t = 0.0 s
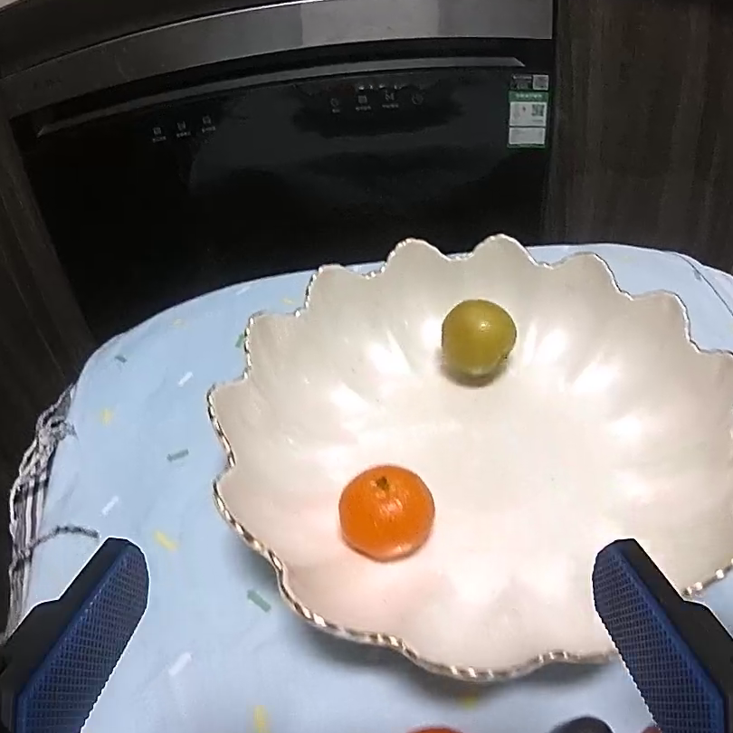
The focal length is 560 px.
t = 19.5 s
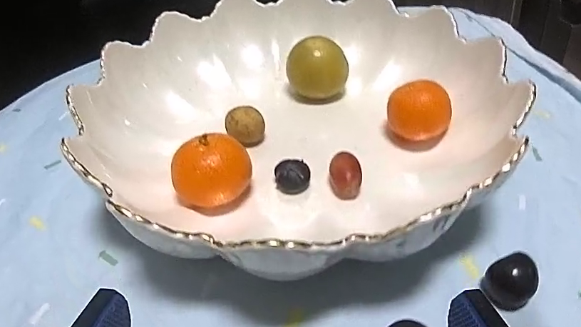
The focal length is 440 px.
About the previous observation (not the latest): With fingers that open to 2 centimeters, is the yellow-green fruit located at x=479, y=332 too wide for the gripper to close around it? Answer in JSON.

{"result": true}

